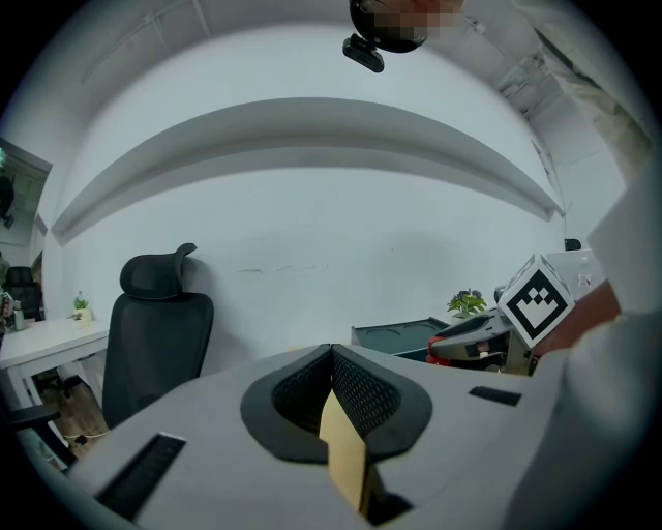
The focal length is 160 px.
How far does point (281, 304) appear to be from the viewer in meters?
0.46

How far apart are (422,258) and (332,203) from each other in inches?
14.56

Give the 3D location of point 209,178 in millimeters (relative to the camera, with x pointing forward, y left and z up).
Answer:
(440, 441, 321)

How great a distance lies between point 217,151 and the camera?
0.44 m

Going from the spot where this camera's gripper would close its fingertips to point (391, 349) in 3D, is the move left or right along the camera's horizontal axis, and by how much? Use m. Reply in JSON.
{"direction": "right", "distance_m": 0.118}

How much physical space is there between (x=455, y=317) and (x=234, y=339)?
70.8cm

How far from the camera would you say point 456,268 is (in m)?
0.53

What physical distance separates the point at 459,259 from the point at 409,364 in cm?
68.0

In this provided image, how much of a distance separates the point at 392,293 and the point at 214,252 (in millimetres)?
603

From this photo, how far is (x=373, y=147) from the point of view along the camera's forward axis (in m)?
0.51

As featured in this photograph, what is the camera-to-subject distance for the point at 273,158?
18.42 inches

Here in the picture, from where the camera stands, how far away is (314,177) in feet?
1.58

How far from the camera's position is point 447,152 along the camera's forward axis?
531 millimetres

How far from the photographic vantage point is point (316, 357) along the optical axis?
0.09 m

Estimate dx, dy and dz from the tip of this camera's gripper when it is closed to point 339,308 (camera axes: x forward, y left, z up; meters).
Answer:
(0.368, -0.020, -0.080)

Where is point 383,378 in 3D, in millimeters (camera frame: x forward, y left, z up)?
(63, -25, -53)

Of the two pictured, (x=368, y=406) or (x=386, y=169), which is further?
(x=386, y=169)

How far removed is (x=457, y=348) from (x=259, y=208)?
580mm

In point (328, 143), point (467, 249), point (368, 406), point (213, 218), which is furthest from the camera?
point (467, 249)

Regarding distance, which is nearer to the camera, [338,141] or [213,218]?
[213,218]

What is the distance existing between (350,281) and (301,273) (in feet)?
0.50

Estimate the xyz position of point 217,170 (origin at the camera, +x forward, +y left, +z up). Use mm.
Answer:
(444, 413, 352)

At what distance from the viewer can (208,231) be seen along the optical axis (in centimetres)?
43.8

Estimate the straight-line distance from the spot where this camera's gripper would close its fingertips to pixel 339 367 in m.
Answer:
0.02

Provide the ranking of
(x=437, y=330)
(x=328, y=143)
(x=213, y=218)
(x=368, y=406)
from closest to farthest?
(x=368, y=406)
(x=437, y=330)
(x=213, y=218)
(x=328, y=143)

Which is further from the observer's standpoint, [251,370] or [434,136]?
[434,136]

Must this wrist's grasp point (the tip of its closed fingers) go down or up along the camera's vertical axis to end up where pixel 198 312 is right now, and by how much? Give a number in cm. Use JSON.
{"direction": "down", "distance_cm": 4.9}
